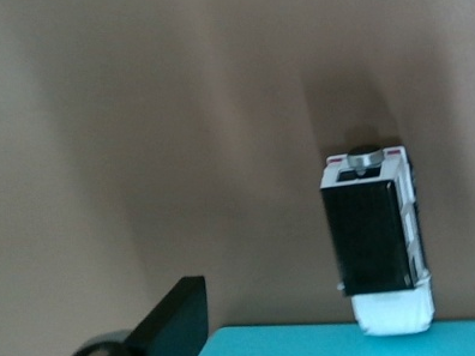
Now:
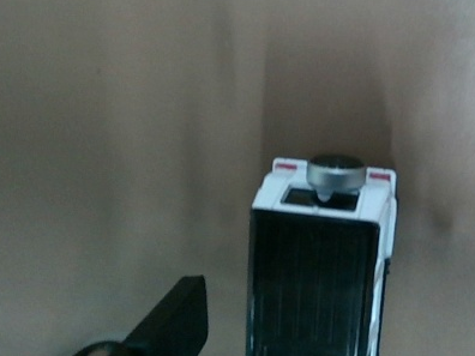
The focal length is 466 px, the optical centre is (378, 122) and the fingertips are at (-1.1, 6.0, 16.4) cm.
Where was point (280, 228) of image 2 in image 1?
[339, 196]
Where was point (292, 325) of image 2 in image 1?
[361, 250]
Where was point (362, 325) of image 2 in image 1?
[401, 241]
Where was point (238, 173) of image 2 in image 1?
[306, 170]
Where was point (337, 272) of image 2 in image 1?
[377, 213]
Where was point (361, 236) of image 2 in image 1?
[386, 189]
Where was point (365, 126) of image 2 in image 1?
[378, 122]
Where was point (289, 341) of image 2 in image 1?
[362, 259]
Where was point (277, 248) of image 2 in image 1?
[341, 209]
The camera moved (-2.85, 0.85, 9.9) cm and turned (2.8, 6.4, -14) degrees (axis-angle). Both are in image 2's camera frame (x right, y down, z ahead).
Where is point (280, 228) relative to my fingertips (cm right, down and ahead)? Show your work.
Same point in image 1: (339, 196)
Lens distortion: small
Corrected for the turn = (339, 196) rotated by (-2.8, -6.4, 14) degrees = (266, 202)
Disparity in y = 202 − 228 = -26 px
Pixels from centre = 202 − 122 = 80 px
Depth = (focal length × move down − pixels from centre × move ahead) / disparity = (466 × 0.85 − 80 × 9.9) / (-26) = (396.1 − 792) / (-26) = -395.9 / (-26) = 15.2 cm
Right of the camera = (x − centre x) × depth / focal length = (280 − 378) × 15.2 / 466 = -3.2 cm
Down from the camera = (y − centre y) × depth / focal length = (228 − 122) × 15.2 / 466 = 3.5 cm
From the fingertips = (right, down, depth) − fingertips = (-3.2, 3.5, 15.2) − (-1.1, 6.0, 16.4) = (-2.1, -2.5, -1.2) cm
Would the fingertips close on that exact spot? no
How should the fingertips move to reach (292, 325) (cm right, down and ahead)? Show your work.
Same point in image 1: (361, 250)
Lens distortion: small
Corrected for the turn = (361, 250) rotated by (-2.8, -6.4, 14) degrees = (274, 262)
Disparity in y = 262 − 325 = -63 px
Pixels from centre = 262 − 122 = 140 px
Depth = (focal length × move down − pixels from centre × move ahead) / disparity = (466 × 0.85 − 140 × 9.9) / (-63) = (396.1 − 1386) / (-63) = -989.9 / (-63) = 15.7 cm
Right of the camera = (x − centre x) × depth / focal length = (292 − 378) × 15.7 / 466 = -2.9 cm
Down from the camera = (y − centre y) × depth / focal length = (325 − 122) × 15.7 / 466 = 6.8 cm
From the fingertips = (right, down, depth) − fingertips = (-2.9, 6.8, 15.7) − (-1.1, 6.0, 16.4) = (-1.8, 0.8, -0.7) cm
Would the fingertips close on that exact spot? yes
